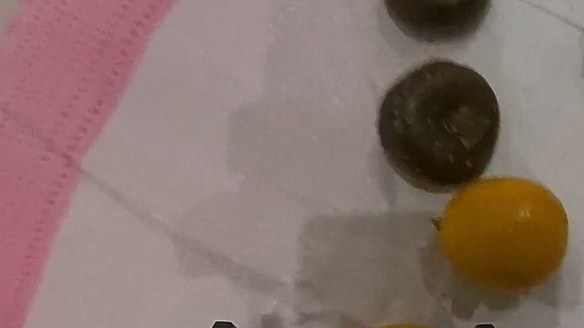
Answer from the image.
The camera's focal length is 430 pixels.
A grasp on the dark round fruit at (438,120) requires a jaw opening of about 1.6 inches.
